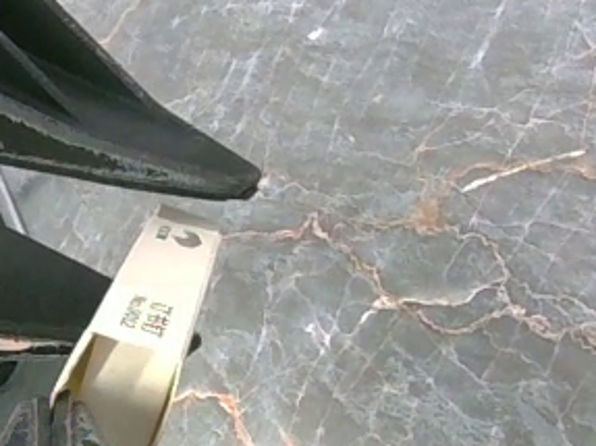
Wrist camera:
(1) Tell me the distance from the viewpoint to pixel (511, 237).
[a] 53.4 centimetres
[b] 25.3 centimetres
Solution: [b]
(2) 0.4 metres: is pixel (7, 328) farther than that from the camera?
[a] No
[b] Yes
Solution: [a]
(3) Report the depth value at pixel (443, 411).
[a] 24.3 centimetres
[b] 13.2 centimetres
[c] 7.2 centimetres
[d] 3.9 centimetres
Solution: [a]
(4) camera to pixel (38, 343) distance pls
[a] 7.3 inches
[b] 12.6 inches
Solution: [a]
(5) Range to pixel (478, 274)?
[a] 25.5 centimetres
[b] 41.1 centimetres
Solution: [a]
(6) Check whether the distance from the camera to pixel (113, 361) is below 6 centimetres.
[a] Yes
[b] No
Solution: [b]
